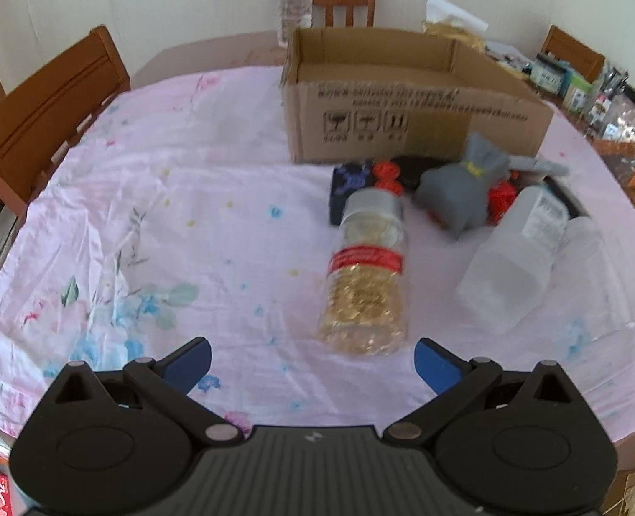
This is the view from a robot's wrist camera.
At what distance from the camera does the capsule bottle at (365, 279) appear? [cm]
It's 15.0 centimeters away.

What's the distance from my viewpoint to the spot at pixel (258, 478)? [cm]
The spot at pixel (258, 478) sits about 4.4 centimeters away.

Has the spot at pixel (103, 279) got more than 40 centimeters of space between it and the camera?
No

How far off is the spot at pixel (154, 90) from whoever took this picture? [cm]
Approximately 38.0 centimeters.

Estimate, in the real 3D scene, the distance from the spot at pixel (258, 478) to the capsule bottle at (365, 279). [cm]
My estimate is 11.5 centimeters.

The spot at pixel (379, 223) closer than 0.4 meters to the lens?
Yes

